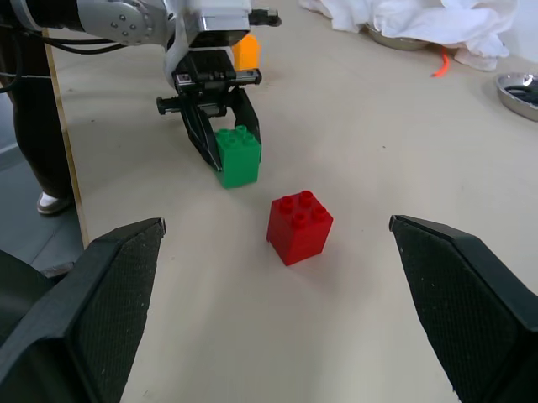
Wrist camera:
How wide must the gripper open to fit around the red cube seen at column 300, row 227?
49 mm
What depth does the camera see the green cube seen at column 237, row 154 at?
265 mm
What's the 3D distance the green cube seen at column 237, row 154 to the red cube seen at column 300, row 227?
90 mm
